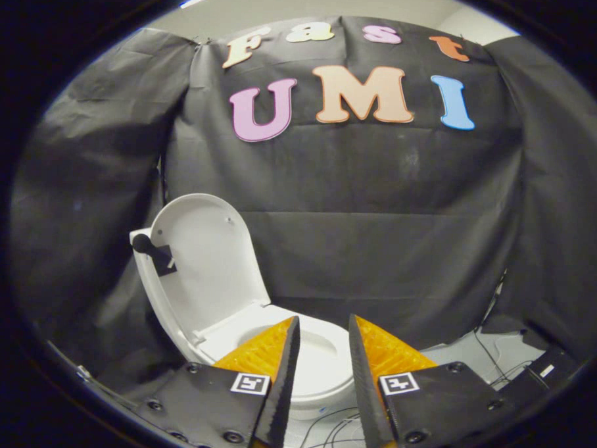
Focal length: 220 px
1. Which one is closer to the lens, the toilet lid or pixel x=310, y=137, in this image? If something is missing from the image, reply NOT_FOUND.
toilet lid
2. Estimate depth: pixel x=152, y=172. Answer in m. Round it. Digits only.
0.76
